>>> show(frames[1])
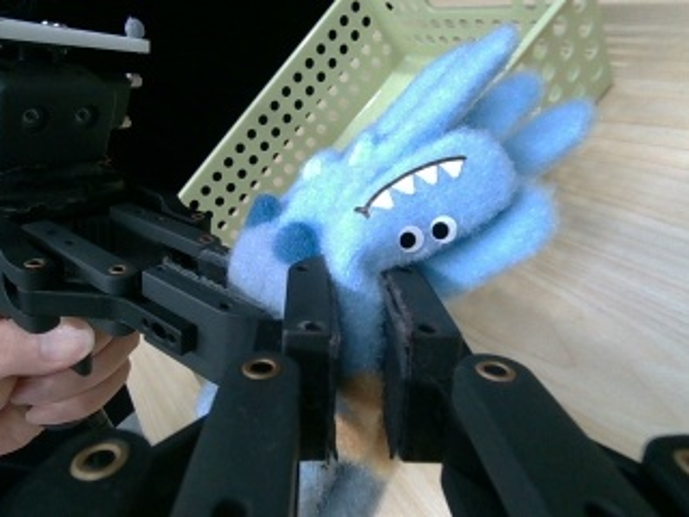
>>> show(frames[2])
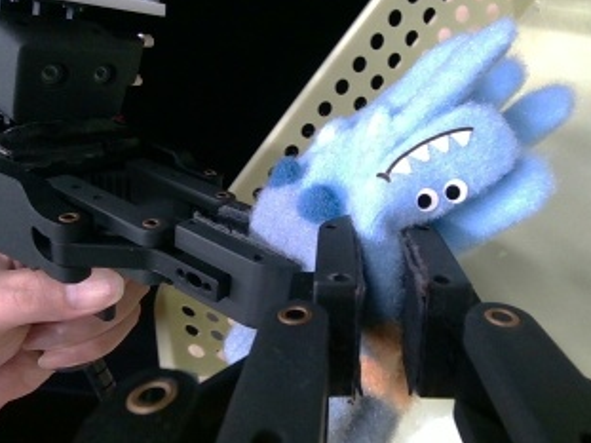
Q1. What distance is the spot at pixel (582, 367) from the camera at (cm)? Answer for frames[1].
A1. 22.2 centimetres

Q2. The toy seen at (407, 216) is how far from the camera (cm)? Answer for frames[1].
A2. 8.9 centimetres

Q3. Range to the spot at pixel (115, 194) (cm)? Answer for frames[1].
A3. 17.5 centimetres

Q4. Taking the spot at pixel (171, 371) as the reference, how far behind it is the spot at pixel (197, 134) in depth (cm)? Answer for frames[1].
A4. 43.6 centimetres

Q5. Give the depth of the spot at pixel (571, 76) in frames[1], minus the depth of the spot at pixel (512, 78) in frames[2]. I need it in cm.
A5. 16.8 centimetres

